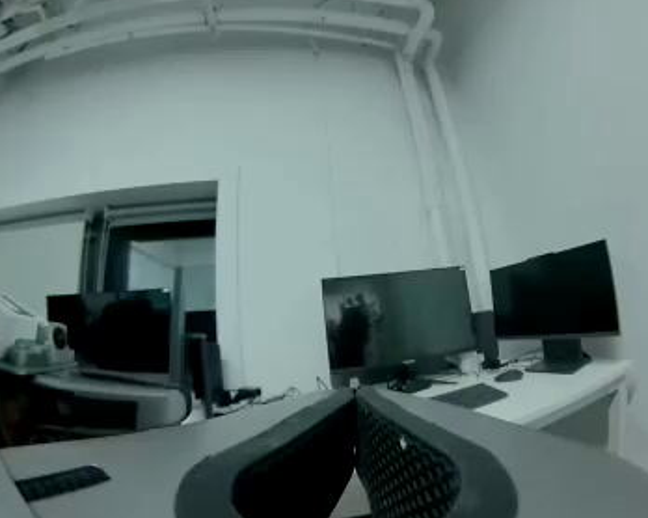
Question: does pixel <464, 401> exceed 400 mm in distance from the camera
Answer: yep

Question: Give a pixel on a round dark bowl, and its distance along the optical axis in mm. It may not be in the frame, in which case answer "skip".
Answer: skip

Question: Can you see a keyboard?
Answer: yep

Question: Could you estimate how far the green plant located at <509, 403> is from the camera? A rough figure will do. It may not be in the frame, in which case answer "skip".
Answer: skip

